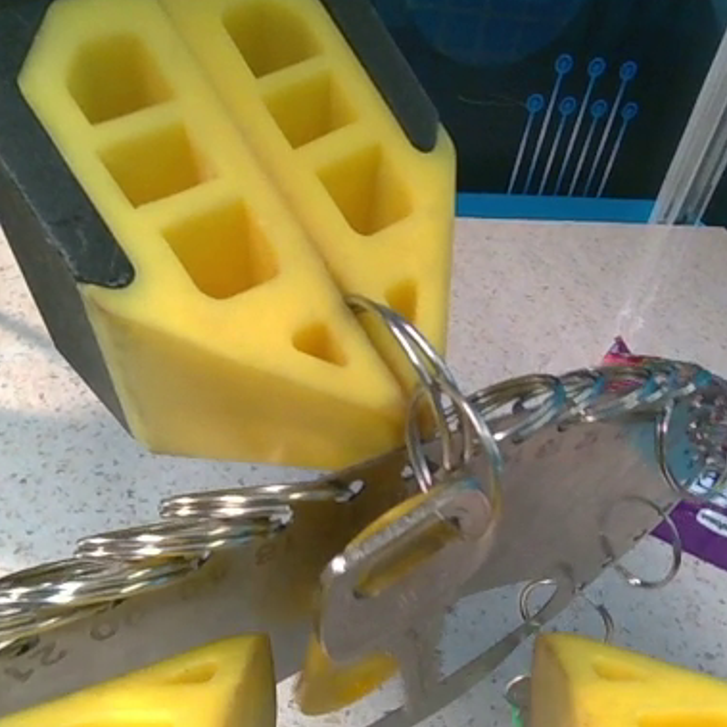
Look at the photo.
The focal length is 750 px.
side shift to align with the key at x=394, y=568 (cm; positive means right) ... -0.1
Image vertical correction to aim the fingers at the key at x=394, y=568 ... up
